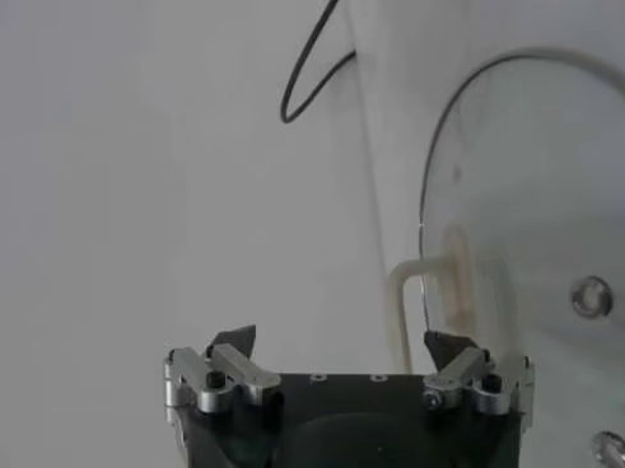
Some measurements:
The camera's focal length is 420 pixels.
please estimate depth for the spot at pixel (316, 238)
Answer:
The spot at pixel (316, 238) sits about 552 millimetres away.
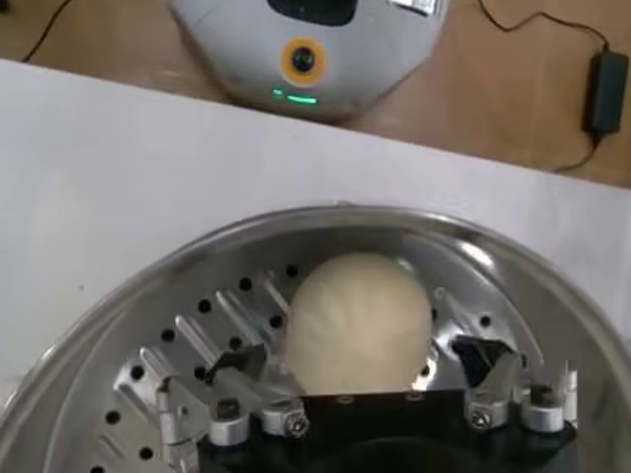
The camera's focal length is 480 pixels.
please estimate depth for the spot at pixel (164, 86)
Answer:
The spot at pixel (164, 86) sits about 1119 millimetres away.
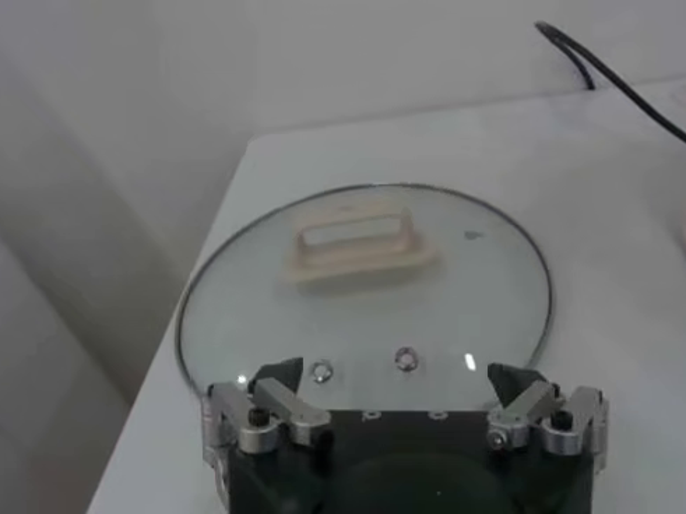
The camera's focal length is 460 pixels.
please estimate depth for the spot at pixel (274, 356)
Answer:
The spot at pixel (274, 356) sits about 310 millimetres away.
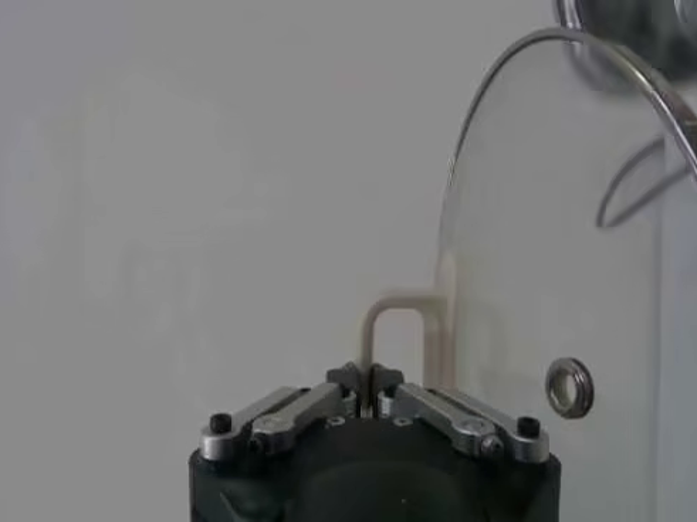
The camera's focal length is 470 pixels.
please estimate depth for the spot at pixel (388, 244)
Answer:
The spot at pixel (388, 244) sits about 531 millimetres away.
